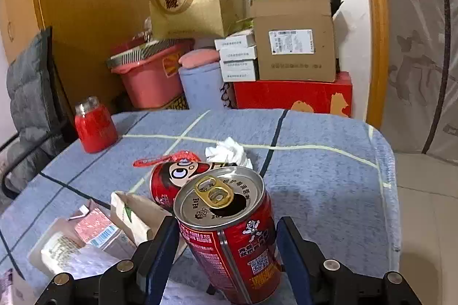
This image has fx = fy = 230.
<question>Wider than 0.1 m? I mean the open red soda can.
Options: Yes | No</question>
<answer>No</answer>
